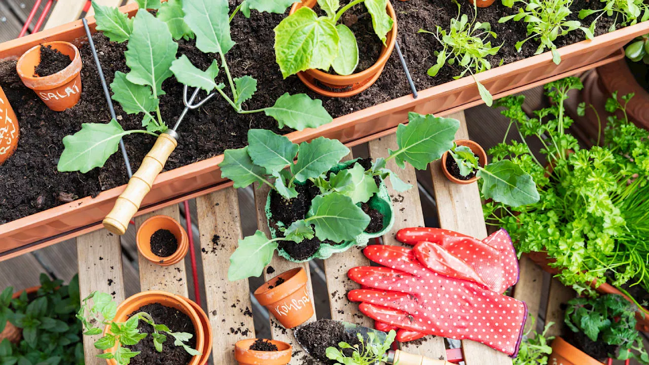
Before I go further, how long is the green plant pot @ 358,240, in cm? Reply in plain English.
The longest visible dimension of the green plant pot @ 358,240 is 15.7 cm.
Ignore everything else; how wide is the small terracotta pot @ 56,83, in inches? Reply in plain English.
The small terracotta pot @ 56,83 is roughly 3.4 in across.
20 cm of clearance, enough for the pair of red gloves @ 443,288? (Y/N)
Y
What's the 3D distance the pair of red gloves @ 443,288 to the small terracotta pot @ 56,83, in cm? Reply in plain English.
Going straight from the pair of red gloves @ 443,288 to the small terracotta pot @ 56,83 covers 55.2 cm.
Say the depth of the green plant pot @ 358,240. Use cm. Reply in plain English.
Looking through the camera, the green plant pot @ 358,240 is about 85.7 cm away.
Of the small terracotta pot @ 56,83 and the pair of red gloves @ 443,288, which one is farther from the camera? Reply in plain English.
Checking the pair of red gloves @ 443,288 against the small terracotta pot @ 56,83, the farther from the camera turns out to be the pair of red gloves.
